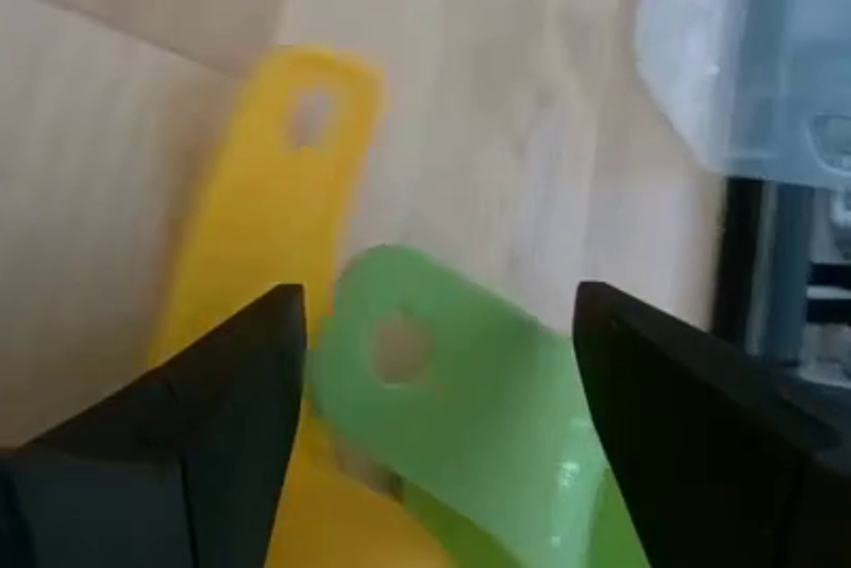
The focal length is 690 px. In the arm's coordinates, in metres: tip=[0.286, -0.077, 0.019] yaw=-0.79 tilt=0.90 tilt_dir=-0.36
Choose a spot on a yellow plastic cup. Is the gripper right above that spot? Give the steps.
Yellow plastic cup: pixel (259, 221)
Spot straight below the gripper: (307, 289)
Offset right in the image ~ -0.012 m
Offset up in the image ~ 0.013 m
Image right, in the arm's axes = (cos(yaw), sin(yaw)) = (cos(-0.79), sin(-0.79)) = (0.704, -0.710)
Image up, in the arm's axes = (-sin(yaw), cos(yaw)) = (0.710, 0.704)
Move = offset right * image right + offset up * image up = -0.012 * (0.704, -0.710) + 0.013 * (0.710, 0.704) = (0.001, 0.018) m
Goal = tip + move = (0.286, -0.077) + (0.001, 0.018) = (0.287, -0.059) m
Distance to move = sqrt(0.001**2 + 0.018**2) = 0.018 m
Lined up (within 0.02 m)? 0.018 < 0.02, so yes
